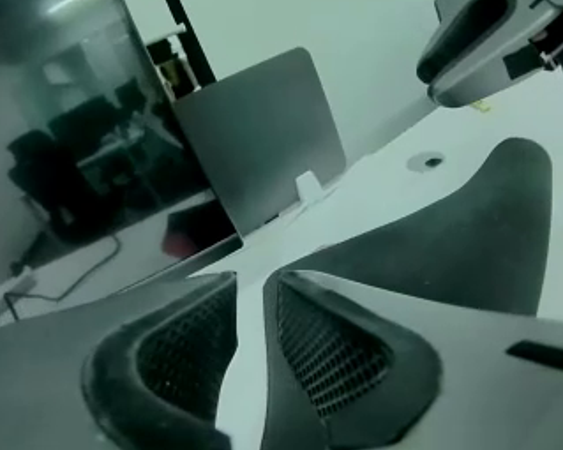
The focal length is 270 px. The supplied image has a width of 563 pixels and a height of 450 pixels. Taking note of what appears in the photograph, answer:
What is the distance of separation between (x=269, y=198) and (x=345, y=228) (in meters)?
0.13

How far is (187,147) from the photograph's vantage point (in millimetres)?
207

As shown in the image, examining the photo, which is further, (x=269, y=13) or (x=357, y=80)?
(x=357, y=80)

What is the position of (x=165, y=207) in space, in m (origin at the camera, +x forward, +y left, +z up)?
(0.220, 0.100, 0.012)

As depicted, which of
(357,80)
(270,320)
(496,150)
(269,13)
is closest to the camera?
(270,320)

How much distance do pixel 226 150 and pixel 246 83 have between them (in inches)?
4.08

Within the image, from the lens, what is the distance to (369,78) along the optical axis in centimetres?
74.5

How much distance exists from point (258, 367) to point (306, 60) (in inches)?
16.40

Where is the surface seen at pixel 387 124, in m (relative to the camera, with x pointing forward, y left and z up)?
(0.837, -0.368, 0.324)

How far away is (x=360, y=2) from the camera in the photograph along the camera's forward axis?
2.078 ft

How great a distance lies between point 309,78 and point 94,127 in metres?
0.33

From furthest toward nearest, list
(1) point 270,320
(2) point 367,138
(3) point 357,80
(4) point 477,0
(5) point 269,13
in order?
(2) point 367,138
(3) point 357,80
(5) point 269,13
(1) point 270,320
(4) point 477,0

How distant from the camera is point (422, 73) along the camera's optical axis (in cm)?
17.1

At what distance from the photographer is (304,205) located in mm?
458

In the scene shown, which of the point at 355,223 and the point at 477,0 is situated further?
the point at 355,223

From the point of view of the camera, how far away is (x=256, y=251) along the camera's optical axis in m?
0.42

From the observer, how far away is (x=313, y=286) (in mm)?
102

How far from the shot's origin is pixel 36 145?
0.15 meters

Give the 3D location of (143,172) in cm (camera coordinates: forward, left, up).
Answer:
(20.0, 11.3, 3.9)

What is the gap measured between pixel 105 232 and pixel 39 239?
0.202ft

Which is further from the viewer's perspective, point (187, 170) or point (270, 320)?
point (270, 320)

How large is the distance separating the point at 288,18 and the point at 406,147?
0.47 meters

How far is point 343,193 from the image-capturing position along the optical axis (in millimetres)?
456
